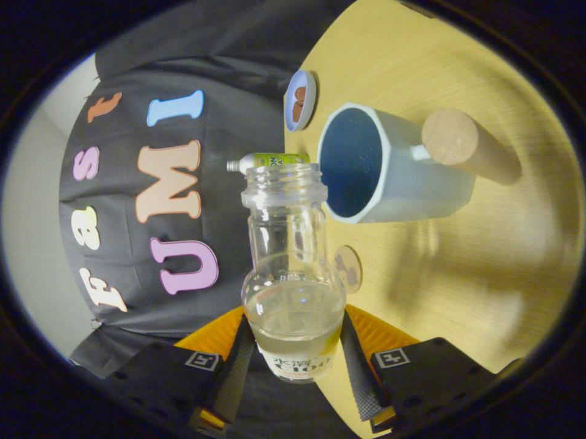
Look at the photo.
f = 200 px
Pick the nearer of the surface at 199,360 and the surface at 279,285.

The surface at 199,360

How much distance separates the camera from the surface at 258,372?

53.4 centimetres

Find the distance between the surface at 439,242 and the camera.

16.0 centimetres

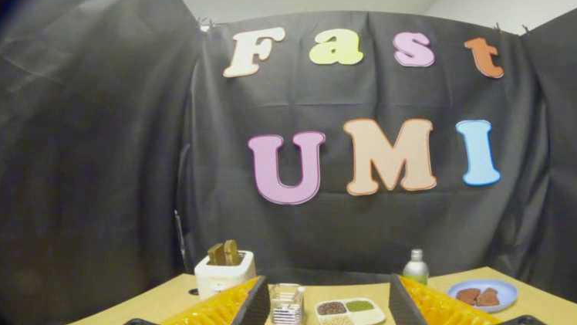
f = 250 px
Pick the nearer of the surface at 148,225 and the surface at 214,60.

The surface at 148,225

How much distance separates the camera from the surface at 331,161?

90.6 centimetres

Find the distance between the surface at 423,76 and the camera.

91.0 centimetres

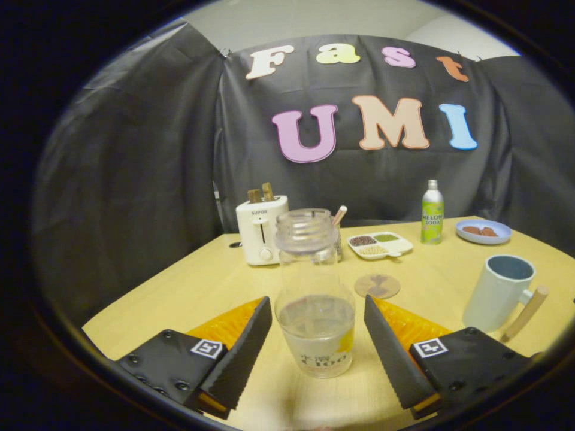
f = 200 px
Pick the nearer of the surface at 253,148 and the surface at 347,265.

The surface at 347,265

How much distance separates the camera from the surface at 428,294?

23.3 centimetres

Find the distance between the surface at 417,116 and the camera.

63.8 centimetres

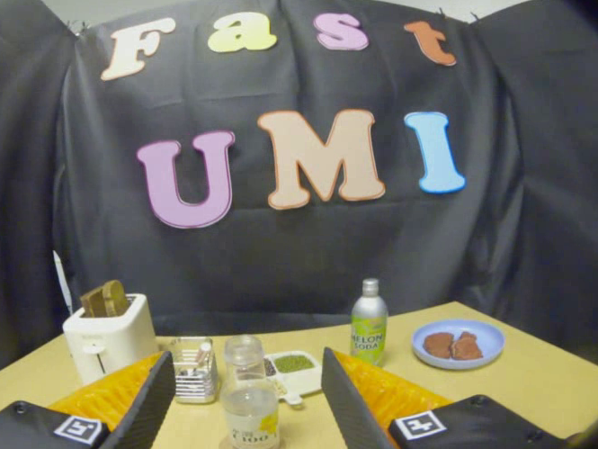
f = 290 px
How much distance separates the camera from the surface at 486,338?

45.5 centimetres

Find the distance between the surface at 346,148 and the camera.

80.6 centimetres

